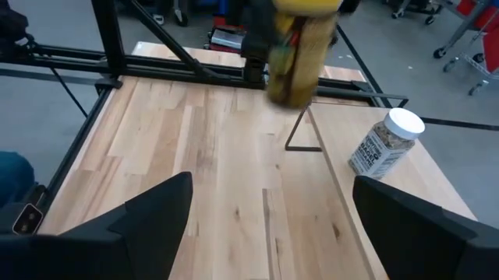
- Would you say the lid is to the right of my fingertips?
a: No b: Yes
- b
- On which side of the white-lidded jar does the gripper appear in the picture, right or left?
a: right b: left
- b
- Would moving the gripper ahead by 19 in leave its fingertips short of the white-lidded jar?
a: No b: Yes
- a
